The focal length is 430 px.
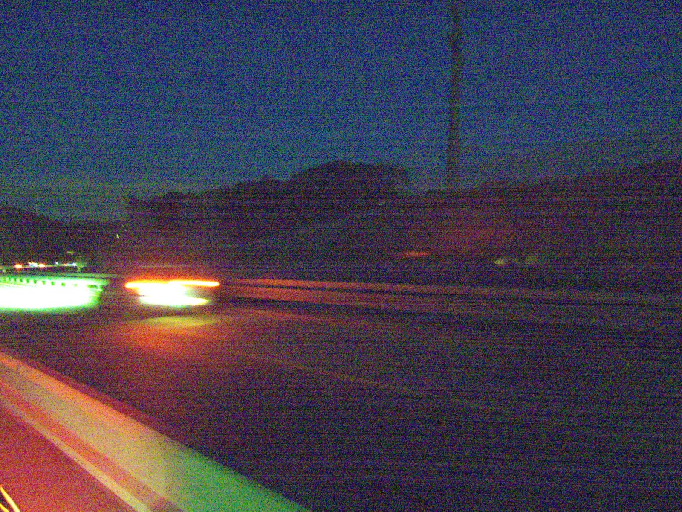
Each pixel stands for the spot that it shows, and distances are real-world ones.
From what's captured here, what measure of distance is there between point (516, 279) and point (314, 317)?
55.9 metres

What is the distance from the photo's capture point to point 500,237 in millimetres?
73503

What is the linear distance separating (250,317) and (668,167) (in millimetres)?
82252

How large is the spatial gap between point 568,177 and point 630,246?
23098 mm

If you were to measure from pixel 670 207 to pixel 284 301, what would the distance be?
235 feet

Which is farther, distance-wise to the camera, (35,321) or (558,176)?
(558,176)

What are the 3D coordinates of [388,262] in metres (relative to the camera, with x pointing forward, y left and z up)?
(78.66, -8.61, -1.08)

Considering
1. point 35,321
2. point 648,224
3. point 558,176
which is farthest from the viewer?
point 558,176

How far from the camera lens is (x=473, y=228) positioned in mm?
79521

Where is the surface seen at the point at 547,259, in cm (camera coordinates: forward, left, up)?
(6209, -2883, -46)

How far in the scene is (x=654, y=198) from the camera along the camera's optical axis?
66817mm

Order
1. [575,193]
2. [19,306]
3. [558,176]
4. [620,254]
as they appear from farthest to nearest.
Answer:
1. [558,176]
2. [575,193]
3. [620,254]
4. [19,306]

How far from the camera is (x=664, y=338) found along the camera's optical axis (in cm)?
820

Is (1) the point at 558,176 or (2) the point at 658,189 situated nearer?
(2) the point at 658,189

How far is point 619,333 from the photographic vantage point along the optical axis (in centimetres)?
794

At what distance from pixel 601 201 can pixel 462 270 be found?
25.4 meters

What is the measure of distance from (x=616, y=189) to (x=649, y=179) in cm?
447

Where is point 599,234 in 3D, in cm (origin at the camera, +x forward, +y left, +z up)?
(6503, -3758, 313)

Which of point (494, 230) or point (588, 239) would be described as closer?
point (588, 239)

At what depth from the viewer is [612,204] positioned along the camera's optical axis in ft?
228

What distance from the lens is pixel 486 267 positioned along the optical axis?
65.8 m

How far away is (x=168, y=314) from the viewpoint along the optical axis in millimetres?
9331

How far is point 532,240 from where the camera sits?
69542mm
